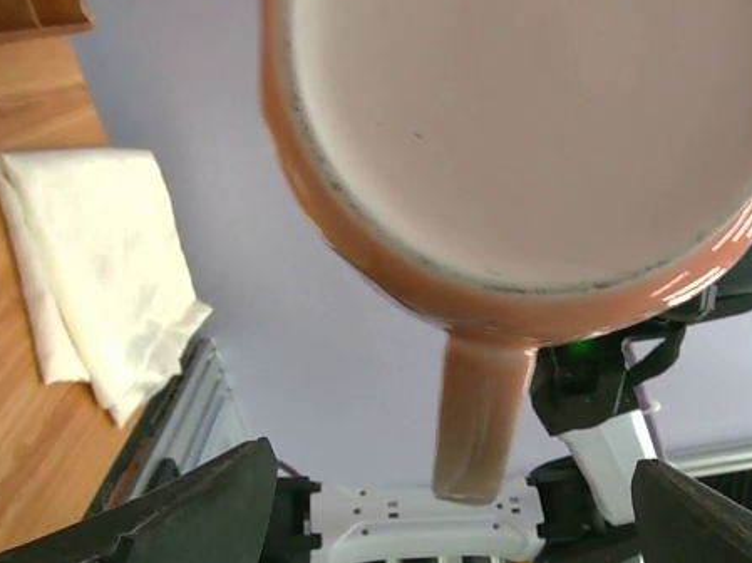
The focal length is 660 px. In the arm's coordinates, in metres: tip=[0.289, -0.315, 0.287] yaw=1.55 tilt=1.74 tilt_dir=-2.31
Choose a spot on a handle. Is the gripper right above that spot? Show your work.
Handle: at (486, 371)
Where the gripper would land: left of the picture
Error right in the picture ≈ -0.018 m (measured parallel to the ground, though from here the point appears right of the landing spot)
Error up in the picture ≈ -0.045 m
Picture right, in the arm's axes = (cos(yaw), sin(yaw)) = (cos(1.55), sin(1.55)) = (0.021, 1.000)
Picture up, in the arm's axes = (-sin(yaw), cos(yaw)) = (-1.000, 0.021)
Move = error right × picture right + error up × picture up = -0.018 × (0.021, 1.000) + (-0.045) × (-1.000, 0.021) = (0.045, -0.019) m
Target = tip + move = (0.289, -0.315) + (0.045, -0.019) = (0.334, -0.334) m
Distance to move = √(0.045² + (-0.019)²) = 0.049 m
Lined up (within 0.02 m)? 0.049 ≥ 0.02, so no
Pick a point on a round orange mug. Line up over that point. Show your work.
Round orange mug: at (541, 156)
Where the gripper would land: left of the picture
Error right in the picture ≈ -0.046 m (measured parallel to the ground, though from here the point appears right of the landing spot)
Error up in the picture ≈ -0.061 m
Picture right, in the arm's axes = (cos(yaw), sin(yaw)) = (cos(1.55), sin(1.55)) = (0.021, 1.000)
Picture up, in the arm's axes = (-sin(yaw), cos(yaw)) = (-1.000, 0.021)
Move = error right × picture right + error up × picture up = -0.046 × (0.021, 1.000) + (-0.061) × (-1.000, 0.021) = (0.060, -0.047) m
Target = tip + move = (0.289, -0.315) + (0.060, -0.047) = (0.349, -0.362) m
Distance to move = √(0.060² + (-0.047)²) = 0.076 m
Lined up to begin with (within 0.02 m)? 0.076 ≥ 0.02, so no
